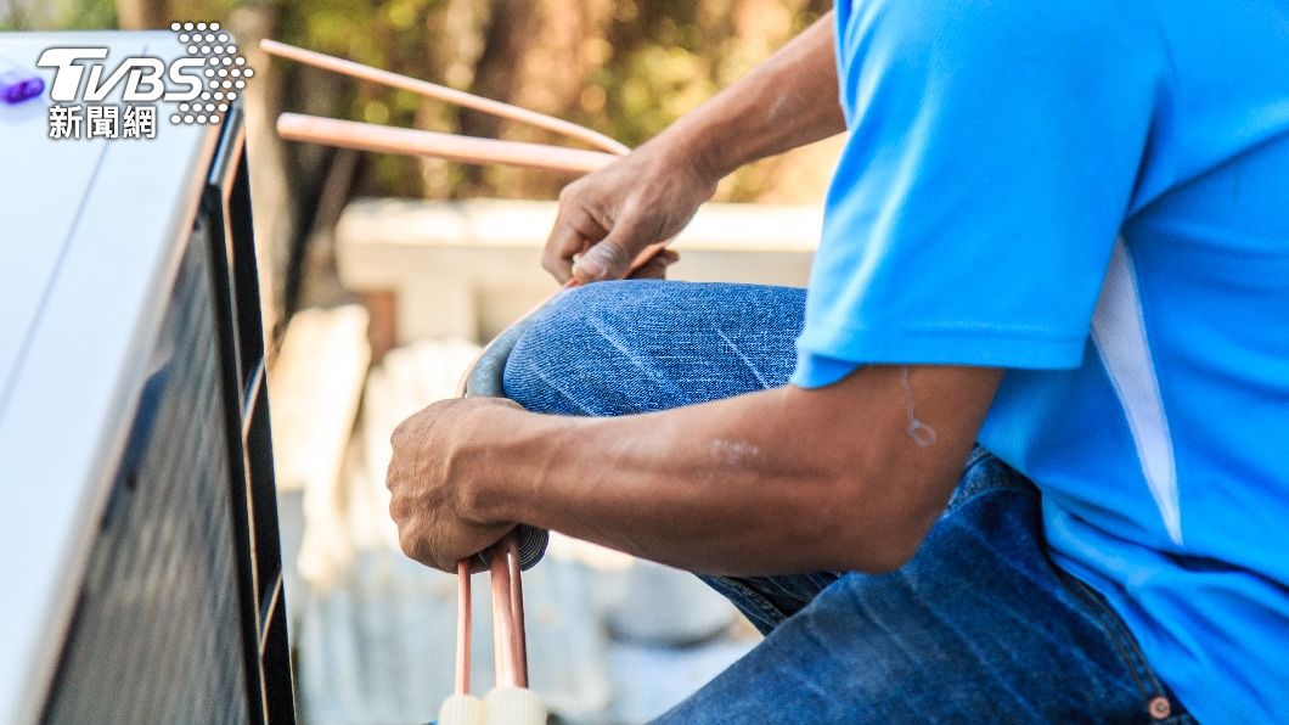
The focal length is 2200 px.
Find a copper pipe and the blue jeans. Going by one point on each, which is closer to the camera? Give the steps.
Copper pipe: at (443, 94), depth: about 166.4 cm
Blue jeans: at (851, 622), depth: about 135.0 cm
Depths: 135.0 < 166.4
Answer: blue jeans
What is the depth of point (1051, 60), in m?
1.153
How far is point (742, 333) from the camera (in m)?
1.552
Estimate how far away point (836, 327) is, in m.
1.195
